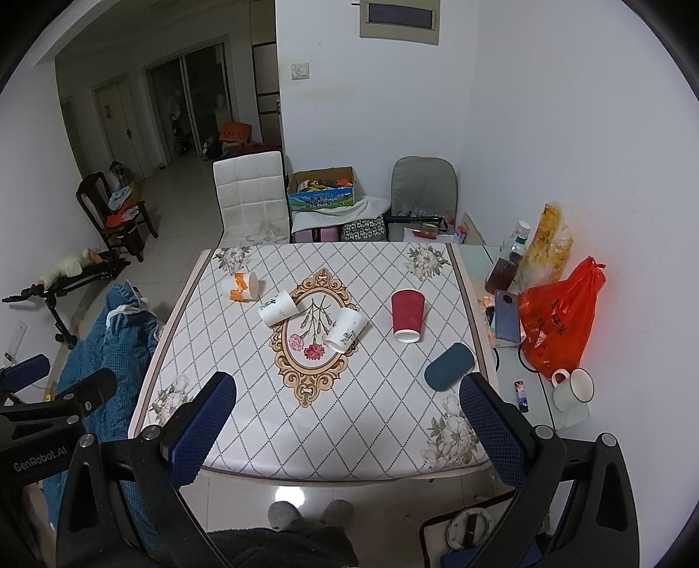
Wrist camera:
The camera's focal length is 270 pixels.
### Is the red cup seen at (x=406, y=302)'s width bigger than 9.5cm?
no

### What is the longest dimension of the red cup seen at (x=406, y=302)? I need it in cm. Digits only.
13.5

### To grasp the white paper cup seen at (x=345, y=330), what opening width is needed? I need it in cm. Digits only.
6.2

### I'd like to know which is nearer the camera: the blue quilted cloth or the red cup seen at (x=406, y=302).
red cup

